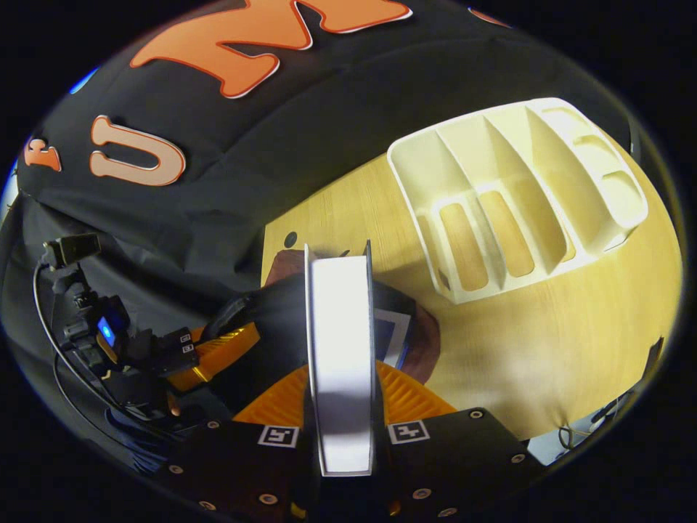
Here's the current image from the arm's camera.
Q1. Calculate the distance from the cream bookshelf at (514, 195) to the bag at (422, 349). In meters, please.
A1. I get 0.354 meters.

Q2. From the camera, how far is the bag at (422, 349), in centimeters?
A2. I'd say 32.7 centimeters.

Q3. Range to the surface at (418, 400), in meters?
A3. The depth is 0.090 meters.

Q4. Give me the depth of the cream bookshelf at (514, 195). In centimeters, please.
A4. Maybe 34.2 centimeters.

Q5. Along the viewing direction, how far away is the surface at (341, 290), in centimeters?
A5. Around 12.7 centimeters.

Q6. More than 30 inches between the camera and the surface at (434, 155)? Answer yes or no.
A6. no

